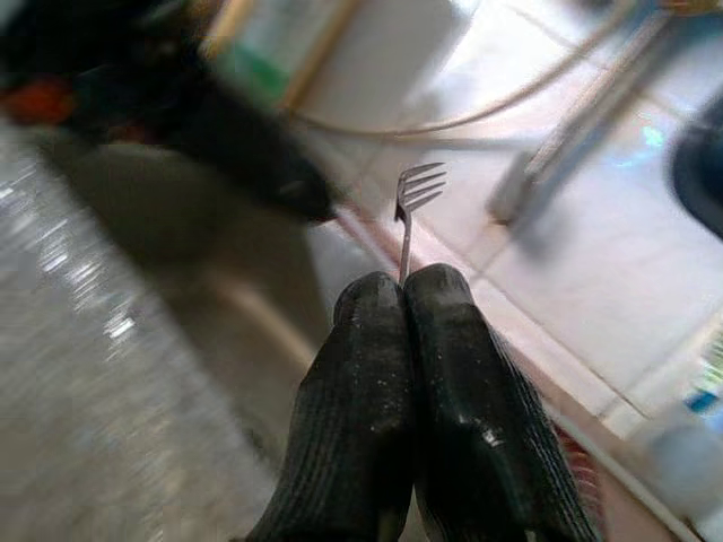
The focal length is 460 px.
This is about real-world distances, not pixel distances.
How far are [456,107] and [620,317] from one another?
27.8 cm

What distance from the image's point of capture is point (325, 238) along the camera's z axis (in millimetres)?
480

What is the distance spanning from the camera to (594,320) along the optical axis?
1.515 ft

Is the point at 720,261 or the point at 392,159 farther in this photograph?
the point at 392,159

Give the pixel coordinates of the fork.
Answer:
[414, 202]

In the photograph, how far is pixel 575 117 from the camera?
1.491 ft

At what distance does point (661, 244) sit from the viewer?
1.430 feet

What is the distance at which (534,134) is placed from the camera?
473mm

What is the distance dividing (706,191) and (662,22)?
160 mm

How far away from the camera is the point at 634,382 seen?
450 mm

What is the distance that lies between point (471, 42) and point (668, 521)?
1.558 ft

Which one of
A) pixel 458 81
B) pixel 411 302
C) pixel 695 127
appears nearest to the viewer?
pixel 411 302

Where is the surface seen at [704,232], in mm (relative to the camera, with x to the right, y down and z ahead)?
(318, -30, 422)

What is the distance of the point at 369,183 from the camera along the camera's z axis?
0.550 m

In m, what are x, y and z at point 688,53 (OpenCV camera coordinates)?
(0.297, -0.191, 0.414)

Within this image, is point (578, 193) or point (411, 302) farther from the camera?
point (578, 193)

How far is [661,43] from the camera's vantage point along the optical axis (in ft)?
1.378

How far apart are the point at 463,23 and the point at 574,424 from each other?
0.425 meters
